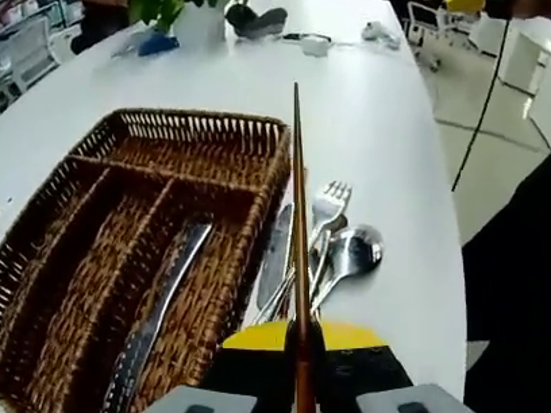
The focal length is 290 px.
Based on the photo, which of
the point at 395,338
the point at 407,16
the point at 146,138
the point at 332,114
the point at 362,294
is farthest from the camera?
the point at 407,16

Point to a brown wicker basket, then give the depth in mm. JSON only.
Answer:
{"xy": [192, 118], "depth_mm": 306}

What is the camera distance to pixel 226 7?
1.977 feet

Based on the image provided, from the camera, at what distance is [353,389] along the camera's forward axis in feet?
0.203

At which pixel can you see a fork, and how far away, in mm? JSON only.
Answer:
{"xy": [331, 199], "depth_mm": 269}

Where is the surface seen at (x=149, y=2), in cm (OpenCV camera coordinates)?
(-29.2, -45.1, 47.1)

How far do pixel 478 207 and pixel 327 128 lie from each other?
129.8cm

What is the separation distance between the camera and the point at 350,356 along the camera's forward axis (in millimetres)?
78

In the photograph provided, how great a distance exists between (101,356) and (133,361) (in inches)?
1.00

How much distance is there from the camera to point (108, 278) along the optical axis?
219 mm

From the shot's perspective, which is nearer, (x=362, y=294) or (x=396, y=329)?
(x=396, y=329)

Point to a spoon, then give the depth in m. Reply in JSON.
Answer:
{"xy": [354, 253], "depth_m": 0.230}

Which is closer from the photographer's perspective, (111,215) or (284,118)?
(111,215)

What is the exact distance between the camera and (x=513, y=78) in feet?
7.047

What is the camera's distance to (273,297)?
0.210 metres

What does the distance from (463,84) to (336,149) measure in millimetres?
2733

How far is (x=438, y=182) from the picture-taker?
28.8cm

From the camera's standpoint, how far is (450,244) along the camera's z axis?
235 mm

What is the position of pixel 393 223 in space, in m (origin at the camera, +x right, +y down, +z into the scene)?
(0.112, 0.016, 0.255)

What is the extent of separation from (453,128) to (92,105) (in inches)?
78.80

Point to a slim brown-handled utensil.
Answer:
(297, 205)
